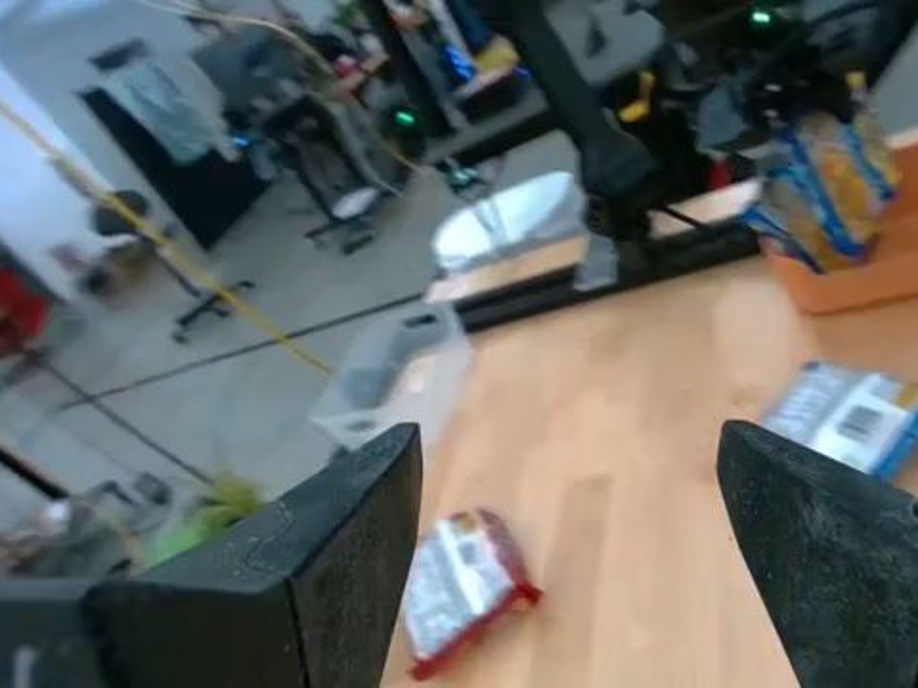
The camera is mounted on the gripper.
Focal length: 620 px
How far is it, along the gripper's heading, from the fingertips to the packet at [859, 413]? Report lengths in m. 0.299 meters
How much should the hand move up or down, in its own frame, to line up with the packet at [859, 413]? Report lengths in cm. down by 13.6 centimeters
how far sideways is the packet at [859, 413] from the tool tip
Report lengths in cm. right by 23.1 centimeters
